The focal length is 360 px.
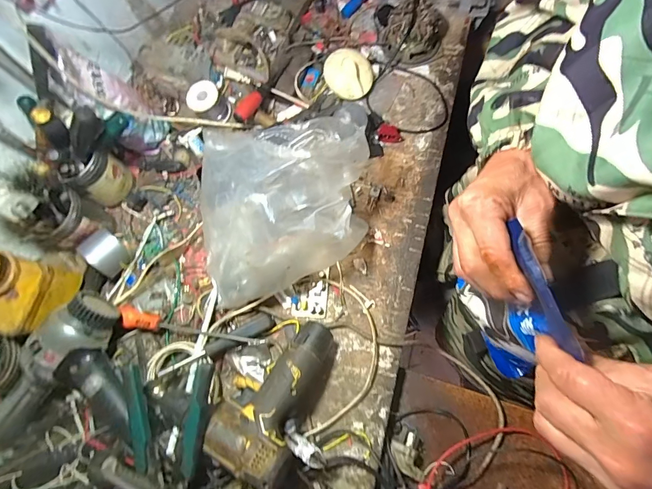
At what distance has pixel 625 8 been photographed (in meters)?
0.210

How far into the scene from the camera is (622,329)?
1.044 feet

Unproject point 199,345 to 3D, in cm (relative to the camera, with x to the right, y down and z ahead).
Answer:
(-17.4, 13.9, 49.7)

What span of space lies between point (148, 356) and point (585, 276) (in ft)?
1.822

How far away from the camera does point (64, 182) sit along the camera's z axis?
1.684ft

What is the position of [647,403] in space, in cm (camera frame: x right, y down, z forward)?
(18.5, 9.2, 20.8)

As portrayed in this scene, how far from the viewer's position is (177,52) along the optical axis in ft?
1.941

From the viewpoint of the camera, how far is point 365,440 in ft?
1.527

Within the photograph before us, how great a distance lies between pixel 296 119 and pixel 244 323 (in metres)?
0.341

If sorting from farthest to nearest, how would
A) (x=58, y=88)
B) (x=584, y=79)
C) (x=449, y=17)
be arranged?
(x=449, y=17) > (x=58, y=88) > (x=584, y=79)

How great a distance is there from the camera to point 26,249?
1.810 feet

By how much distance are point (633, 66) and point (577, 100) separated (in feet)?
0.116

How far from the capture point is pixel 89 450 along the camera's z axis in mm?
439

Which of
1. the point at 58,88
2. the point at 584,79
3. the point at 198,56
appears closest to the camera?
the point at 584,79

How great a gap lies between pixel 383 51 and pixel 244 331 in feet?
1.781

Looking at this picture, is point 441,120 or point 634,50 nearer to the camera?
point 634,50

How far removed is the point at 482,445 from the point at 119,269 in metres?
0.580

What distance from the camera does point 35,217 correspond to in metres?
0.481

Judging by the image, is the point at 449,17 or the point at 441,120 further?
the point at 449,17

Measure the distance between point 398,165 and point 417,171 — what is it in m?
0.032

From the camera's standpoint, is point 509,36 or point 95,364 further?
point 95,364

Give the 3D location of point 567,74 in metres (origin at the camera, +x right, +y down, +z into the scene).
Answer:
(0.163, -0.115, 0.243)

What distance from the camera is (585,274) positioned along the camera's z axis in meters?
0.330
